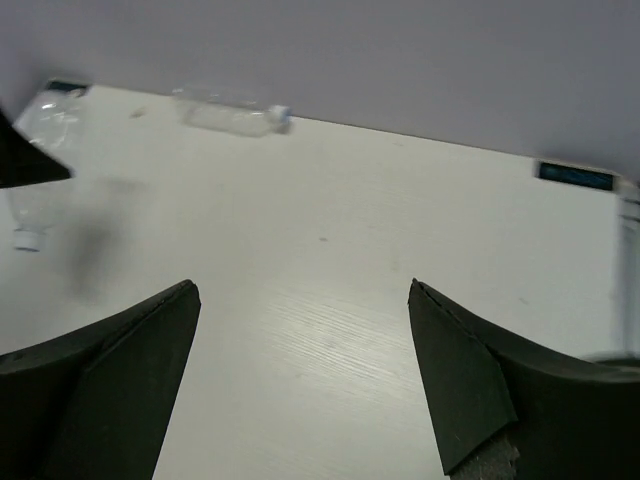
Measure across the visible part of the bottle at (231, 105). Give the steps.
Physical span: about 7.5 cm
Endpoints: (226, 131), (235, 89)
Span in pixels = sqrt((235 - 226)^2 + (131 - 89)^2) = 43 px
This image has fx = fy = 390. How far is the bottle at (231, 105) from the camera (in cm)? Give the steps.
Depth = focal length * physical span / span in pixels = 390 * 7.5 / 43 = 68.0 cm
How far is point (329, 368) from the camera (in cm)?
50.4
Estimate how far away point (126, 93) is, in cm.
79.2
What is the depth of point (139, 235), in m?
0.64
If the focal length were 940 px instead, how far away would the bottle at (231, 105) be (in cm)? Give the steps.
Depth = focal length * physical span / span in pixels = 940 * 7.5 / 43 = 164.0 cm
